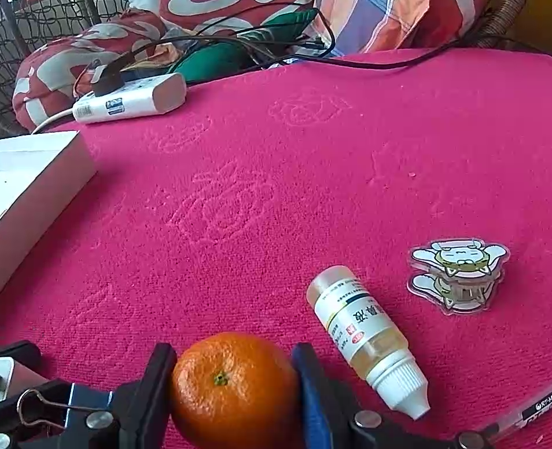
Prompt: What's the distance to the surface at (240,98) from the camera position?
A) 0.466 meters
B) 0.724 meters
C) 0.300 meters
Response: C

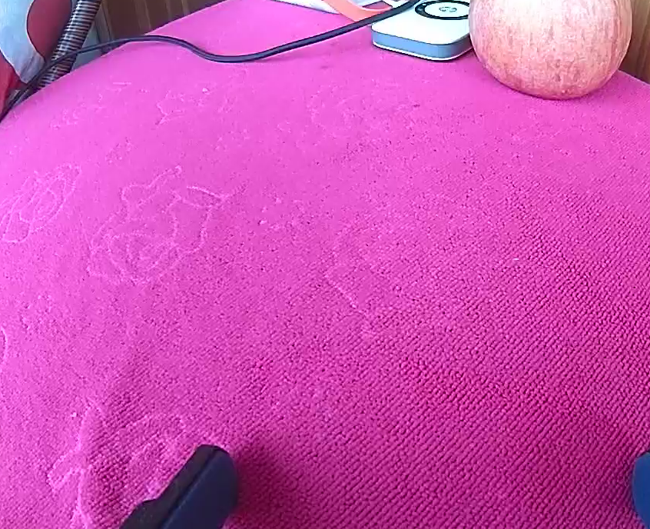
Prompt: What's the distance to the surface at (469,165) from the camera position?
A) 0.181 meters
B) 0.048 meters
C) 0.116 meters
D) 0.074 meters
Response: A

